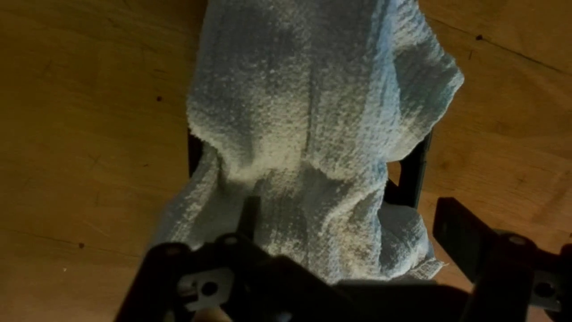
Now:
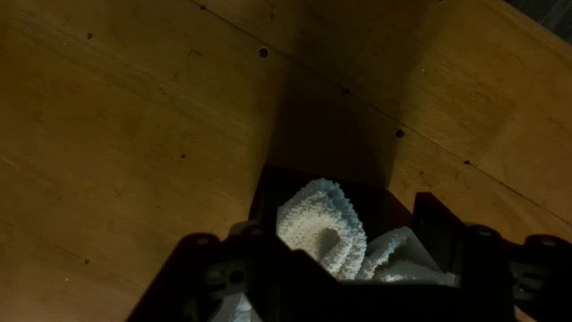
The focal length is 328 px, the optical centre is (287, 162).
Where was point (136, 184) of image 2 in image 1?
[112, 145]
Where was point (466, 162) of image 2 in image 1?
[478, 37]
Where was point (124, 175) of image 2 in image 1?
[96, 137]
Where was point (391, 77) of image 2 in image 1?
out of view
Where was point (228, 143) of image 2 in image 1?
hidden
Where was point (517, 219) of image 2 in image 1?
[540, 92]
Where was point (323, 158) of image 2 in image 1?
hidden
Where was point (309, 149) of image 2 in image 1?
hidden
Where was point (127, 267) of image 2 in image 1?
[128, 241]
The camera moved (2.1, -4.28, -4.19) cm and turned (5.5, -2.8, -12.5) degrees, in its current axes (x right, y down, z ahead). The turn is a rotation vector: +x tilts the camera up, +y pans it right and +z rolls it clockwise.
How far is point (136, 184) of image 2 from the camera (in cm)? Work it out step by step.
Same point in image 1: (112, 145)
Lens distortion: small
With the camera's turn undone = (112, 145) rotated by (-5.5, 2.8, 12.5) degrees = (137, 142)
Parallax in y = 142 - 184 = -42 px
Pixels from centre = 142 - 162 = -20 px
Depth = (focal length * move down - pixels from centre * move ahead) / parallax = (328 * (-4.28) - (-20) * (-4.19)) / (-42) = (-1403.84 - 83.8) / (-42) = -1487.64 / (-42) = 35.4 cm
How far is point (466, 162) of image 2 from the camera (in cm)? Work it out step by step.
Same point in image 1: (478, 37)
Lens distortion: small
With the camera's turn undone = (478, 37) rotated by (-5.5, 2.8, 12.5) degrees = (514, 114)
Parallax in x = 514 - 466 = 48 px
Pixels from centre = 514 - 287 = 227 px
Depth = (focal length * move right - pixels from centre * move ahead) / parallax = (328 * 2.1 - 227 * (-4.19)) / 48 = (688.8 - (-951.13)) / 48 = 1639.93 / 48 = 34.2 cm
